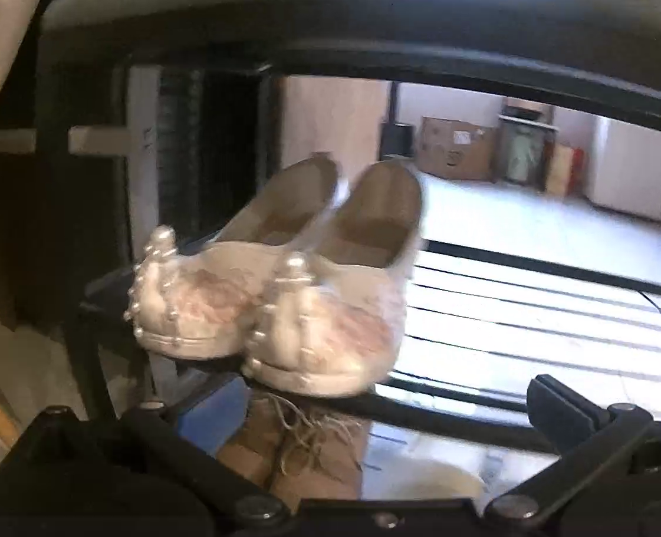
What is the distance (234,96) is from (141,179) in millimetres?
189

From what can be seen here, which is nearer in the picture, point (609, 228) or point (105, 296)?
point (105, 296)

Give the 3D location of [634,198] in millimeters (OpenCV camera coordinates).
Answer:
(1708, -413, 2043)

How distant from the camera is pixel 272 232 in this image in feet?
1.132

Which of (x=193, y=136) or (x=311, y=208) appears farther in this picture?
(x=193, y=136)

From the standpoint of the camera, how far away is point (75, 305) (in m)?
0.306

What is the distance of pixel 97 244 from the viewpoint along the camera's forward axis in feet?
1.532

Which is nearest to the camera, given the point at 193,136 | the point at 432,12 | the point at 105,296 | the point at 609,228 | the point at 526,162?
the point at 432,12

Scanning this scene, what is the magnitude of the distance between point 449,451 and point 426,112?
8.374 ft

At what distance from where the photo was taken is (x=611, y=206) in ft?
6.986

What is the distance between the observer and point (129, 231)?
1.398 feet

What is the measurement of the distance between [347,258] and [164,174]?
0.911ft

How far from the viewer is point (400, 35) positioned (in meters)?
0.168

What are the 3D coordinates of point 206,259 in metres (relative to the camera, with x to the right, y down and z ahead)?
(-0.076, -0.006, 0.262)

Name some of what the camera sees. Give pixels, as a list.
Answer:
- black shoe rack shelf [563, 302]

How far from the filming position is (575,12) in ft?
0.431

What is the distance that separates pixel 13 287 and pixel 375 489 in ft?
2.364

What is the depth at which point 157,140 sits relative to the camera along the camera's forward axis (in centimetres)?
43.9
